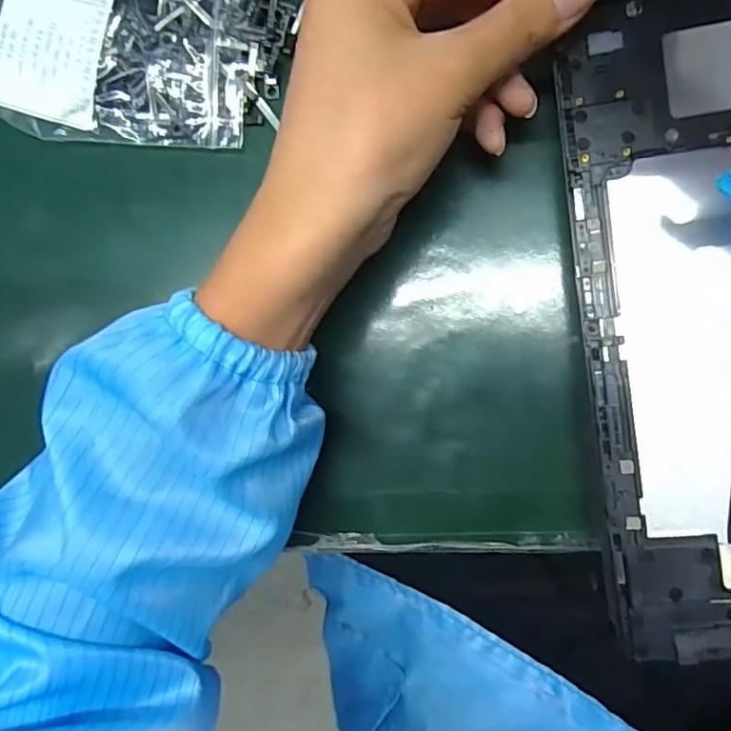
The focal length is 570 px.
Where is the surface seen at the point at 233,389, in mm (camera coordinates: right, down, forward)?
(-45, 8, 198)

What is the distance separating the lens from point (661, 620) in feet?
0.655

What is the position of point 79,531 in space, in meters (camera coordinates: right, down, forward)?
(-0.093, 0.054, 0.195)

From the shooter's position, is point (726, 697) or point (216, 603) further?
point (726, 697)

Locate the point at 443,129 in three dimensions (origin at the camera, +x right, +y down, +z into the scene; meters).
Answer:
(0.026, -0.079, 0.188)

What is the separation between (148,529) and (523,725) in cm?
24.8

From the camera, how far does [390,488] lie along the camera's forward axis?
252 millimetres

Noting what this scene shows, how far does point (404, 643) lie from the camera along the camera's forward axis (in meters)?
0.393

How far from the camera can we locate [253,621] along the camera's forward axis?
1.101 m

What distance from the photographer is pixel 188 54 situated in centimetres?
25.5

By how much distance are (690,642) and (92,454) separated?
0.221m

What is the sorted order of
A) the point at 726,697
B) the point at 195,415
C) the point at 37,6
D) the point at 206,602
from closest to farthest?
the point at 195,415 < the point at 206,602 < the point at 37,6 < the point at 726,697

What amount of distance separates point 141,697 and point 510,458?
0.579 ft

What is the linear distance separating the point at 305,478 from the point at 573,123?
0.173m

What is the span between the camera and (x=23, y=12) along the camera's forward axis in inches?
10.48

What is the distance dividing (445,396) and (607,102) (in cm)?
13.0

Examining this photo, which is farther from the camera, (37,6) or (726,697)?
(726,697)

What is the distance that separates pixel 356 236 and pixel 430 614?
11.18 inches

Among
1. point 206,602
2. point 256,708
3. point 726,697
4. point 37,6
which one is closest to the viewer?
point 206,602

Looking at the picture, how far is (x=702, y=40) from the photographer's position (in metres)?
0.195

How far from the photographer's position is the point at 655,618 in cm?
20.0

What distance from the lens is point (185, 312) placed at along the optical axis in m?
0.194

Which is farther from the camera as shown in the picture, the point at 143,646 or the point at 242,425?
the point at 143,646
